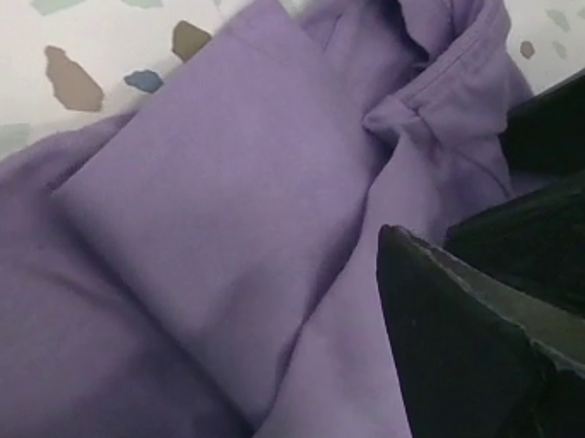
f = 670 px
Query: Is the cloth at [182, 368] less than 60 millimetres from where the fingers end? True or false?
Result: true
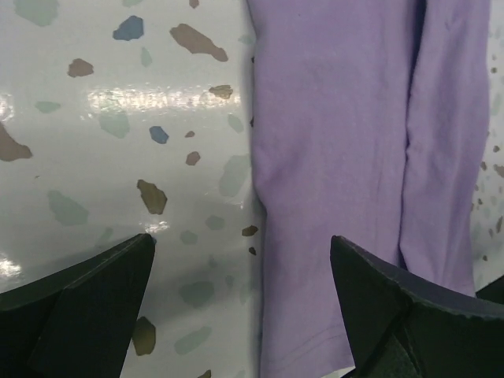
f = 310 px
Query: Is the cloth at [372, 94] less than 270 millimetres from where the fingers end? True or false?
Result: true
